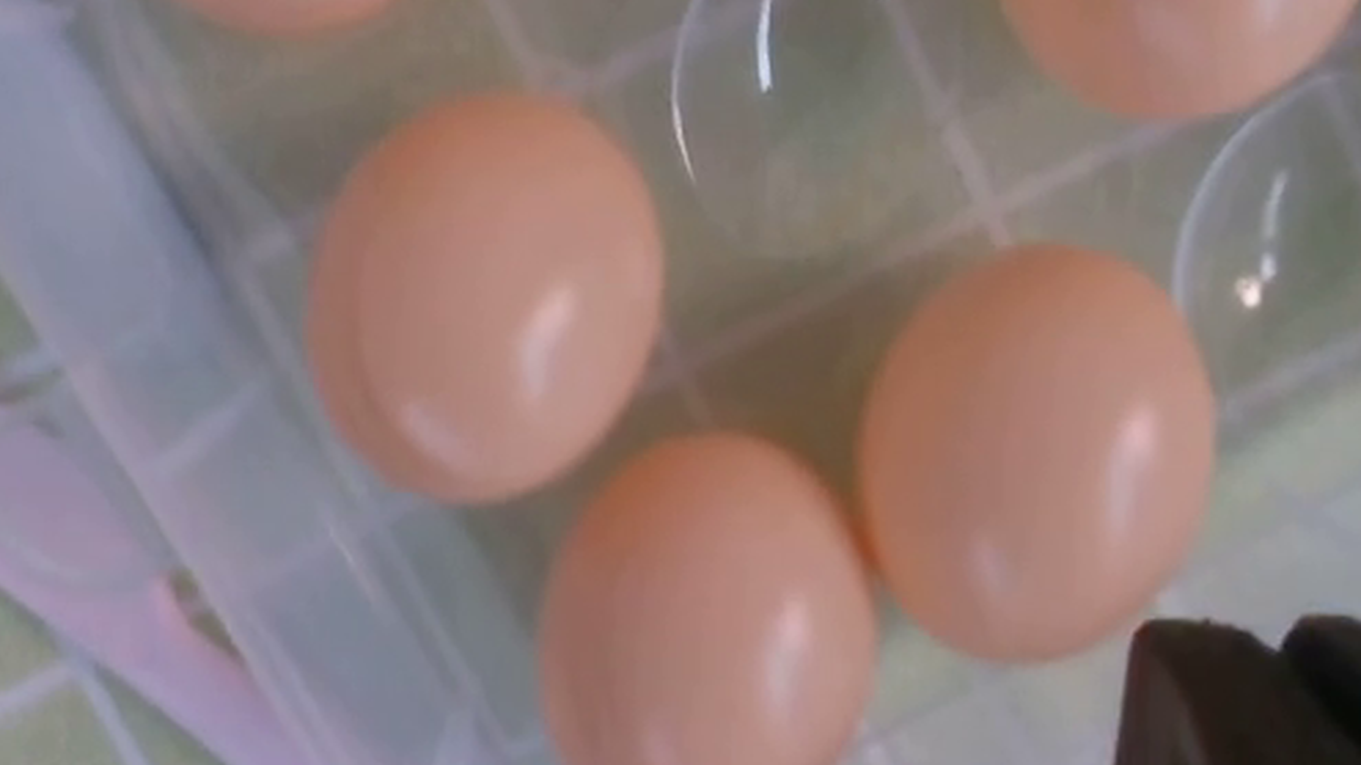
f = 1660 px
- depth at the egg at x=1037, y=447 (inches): 7
